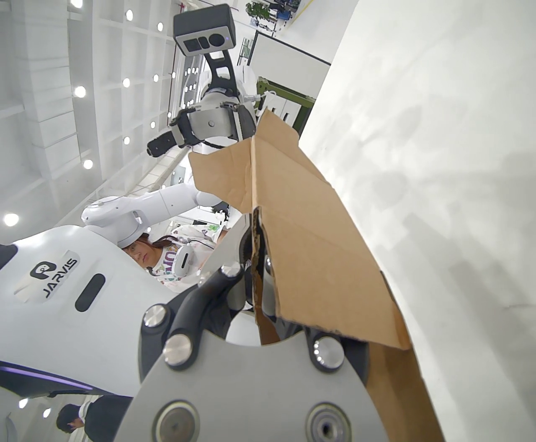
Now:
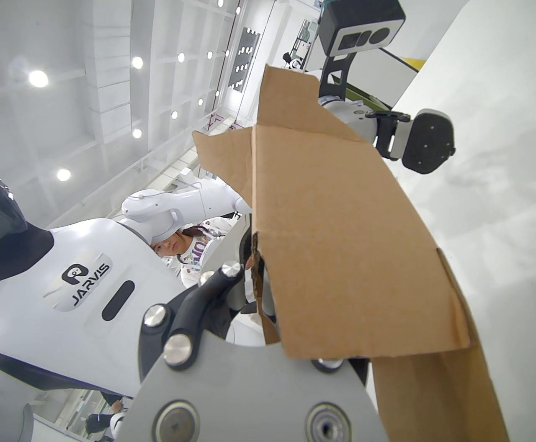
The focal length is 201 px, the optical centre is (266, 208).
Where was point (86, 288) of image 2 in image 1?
[56, 281]
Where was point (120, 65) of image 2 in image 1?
[62, 96]
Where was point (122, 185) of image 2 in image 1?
[77, 221]
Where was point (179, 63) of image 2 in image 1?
[125, 88]
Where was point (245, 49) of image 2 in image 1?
[191, 70]
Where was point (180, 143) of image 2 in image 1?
[137, 168]
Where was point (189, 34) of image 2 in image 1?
[132, 60]
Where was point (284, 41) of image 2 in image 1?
hidden
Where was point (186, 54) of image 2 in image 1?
[132, 79]
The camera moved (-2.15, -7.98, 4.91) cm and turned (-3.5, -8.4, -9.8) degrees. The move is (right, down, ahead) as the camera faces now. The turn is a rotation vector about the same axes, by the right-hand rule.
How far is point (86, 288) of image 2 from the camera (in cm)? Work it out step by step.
Same point in image 1: (56, 281)
Lens distortion: too large to triangulate
Depth ≈ 28.1 cm
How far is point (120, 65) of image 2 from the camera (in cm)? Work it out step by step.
Same point in image 1: (62, 96)
Lens distortion: too large to triangulate
Depth ≈ 366.3 cm
